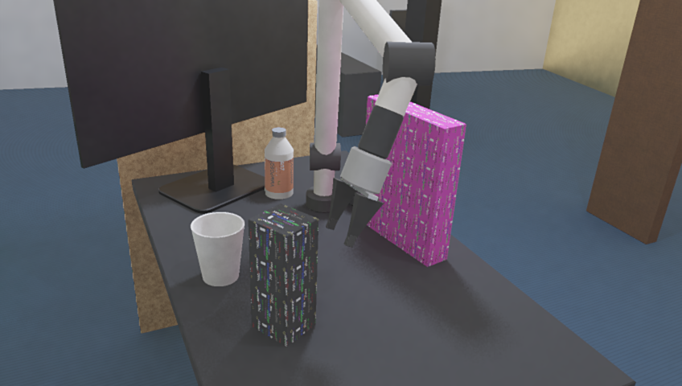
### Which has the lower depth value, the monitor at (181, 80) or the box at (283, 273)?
the box

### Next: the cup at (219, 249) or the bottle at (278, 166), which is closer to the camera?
the cup

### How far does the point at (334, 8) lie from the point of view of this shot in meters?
1.030 meters

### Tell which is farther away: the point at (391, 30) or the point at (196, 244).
the point at (196, 244)

